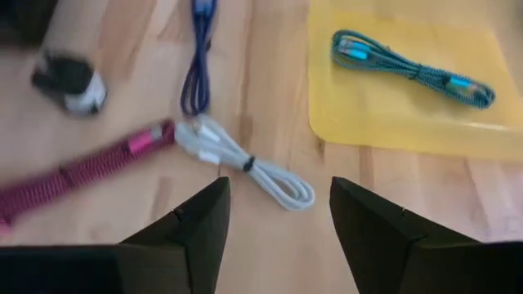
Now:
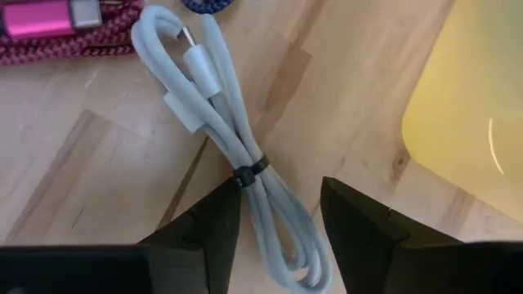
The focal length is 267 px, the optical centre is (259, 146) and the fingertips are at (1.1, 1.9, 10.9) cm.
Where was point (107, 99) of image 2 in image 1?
[168, 168]
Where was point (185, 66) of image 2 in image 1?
[200, 137]
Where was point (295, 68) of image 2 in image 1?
[247, 122]
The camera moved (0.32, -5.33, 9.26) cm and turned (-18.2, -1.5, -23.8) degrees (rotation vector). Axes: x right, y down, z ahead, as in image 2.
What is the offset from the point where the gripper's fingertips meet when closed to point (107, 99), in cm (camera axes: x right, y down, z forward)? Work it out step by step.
In image 1: (168, 168)
Lens distortion: small
Corrected for the turn = (168, 168) rotated by (18.2, 1.5, 23.8) degrees = (188, 45)
Shift in x = 188 - 107 = 81 px
Pixels from centre = 188 - 259 = -71 px
Depth = (focal length * move right - pixels from centre * move ahead) / shift = (267 * 0.32 - (-71) * 9.26) / 81 = (85.44 - (-657.46)) / 81 = 742.9 / 81 = 9.2 cm
Right of the camera = (x - centre x) * depth / focal length = (107 - 259) * 9.2 / 267 = -5.2 cm
Down from the camera = (y - centre y) * depth / focal length = (99 - 146) * 9.2 / 267 = -1.6 cm
Offset = (right, down, depth) - fingertips = (-5.2, -1.6, 9.2) - (1.1, 1.9, 10.9) = (-6.3, -3.5, -1.7) cm
Between the fingers? no
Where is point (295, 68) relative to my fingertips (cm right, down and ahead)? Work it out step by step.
In image 1: (247, 122)
Lens distortion: small
Corrected for the turn = (247, 122) rotated by (18.2, 1.5, 23.8) degrees = (283, 32)
Shift in y = 32 - 68 = -36 px
Pixels from centre = 32 - 146 = -114 px
Depth = (focal length * move down - pixels from centre * move ahead) / shift = (267 * (-5.33) - (-114) * 9.26) / (-36) = (-1423.11 - (-1055.64)) / (-36) = -367.47 / (-36) = 10.2 cm
Right of the camera = (x - centre x) * depth / focal length = (295 - 259) * 10.2 / 267 = 1.4 cm
Down from the camera = (y - centre y) * depth / focal length = (68 - 146) * 10.2 / 267 = -3.0 cm
Offset = (right, down, depth) - fingertips = (1.4, -3.0, 10.2) - (1.1, 1.9, 10.9) = (0.3, -4.9, -0.7) cm
Between the fingers? no
